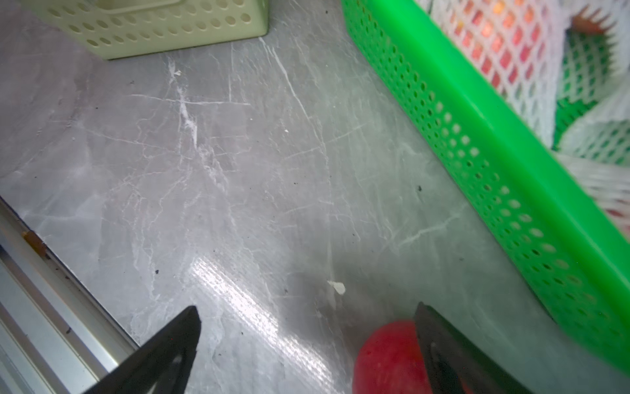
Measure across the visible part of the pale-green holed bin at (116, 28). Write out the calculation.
Real size: about 19.1 cm
Edges: (61, 29), (267, 29)
Size in pixels = 267 - 61 = 206 px
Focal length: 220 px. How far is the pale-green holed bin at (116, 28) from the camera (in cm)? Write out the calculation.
Distance = focal length * real size / size in pixels = 220 * 19.1 / 206 = 20.4 cm
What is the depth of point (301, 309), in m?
0.163
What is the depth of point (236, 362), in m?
0.161
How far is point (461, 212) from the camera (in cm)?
16.3
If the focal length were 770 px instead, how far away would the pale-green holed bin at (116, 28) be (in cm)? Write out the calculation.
Distance = focal length * real size / size in pixels = 770 * 19.1 / 206 = 71.4 cm
